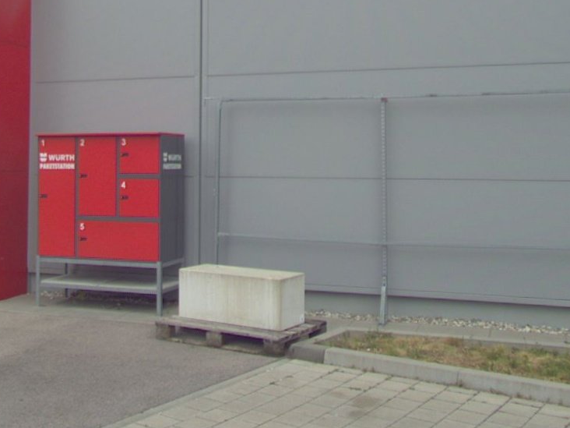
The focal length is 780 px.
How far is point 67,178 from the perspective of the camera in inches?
294

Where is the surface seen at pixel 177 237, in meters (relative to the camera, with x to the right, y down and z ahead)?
(-1.09, 0.23, 7.75)

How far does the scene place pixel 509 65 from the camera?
691 cm

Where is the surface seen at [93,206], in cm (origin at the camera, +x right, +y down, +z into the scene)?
(-187, -6, 743)

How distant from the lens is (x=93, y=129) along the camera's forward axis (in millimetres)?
8106

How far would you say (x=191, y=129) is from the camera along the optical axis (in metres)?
7.78

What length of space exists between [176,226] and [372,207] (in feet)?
6.40

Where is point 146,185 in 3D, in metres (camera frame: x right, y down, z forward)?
(-1.31, -0.26, 7.25)

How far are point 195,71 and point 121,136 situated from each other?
1071mm

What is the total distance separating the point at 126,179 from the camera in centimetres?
731

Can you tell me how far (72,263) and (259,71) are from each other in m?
2.59

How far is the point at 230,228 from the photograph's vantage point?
304 inches

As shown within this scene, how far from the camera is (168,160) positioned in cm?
747

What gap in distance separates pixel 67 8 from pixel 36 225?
2319 millimetres

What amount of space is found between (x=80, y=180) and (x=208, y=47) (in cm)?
181

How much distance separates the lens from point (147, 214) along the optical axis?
23.8ft

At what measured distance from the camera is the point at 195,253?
7.82m
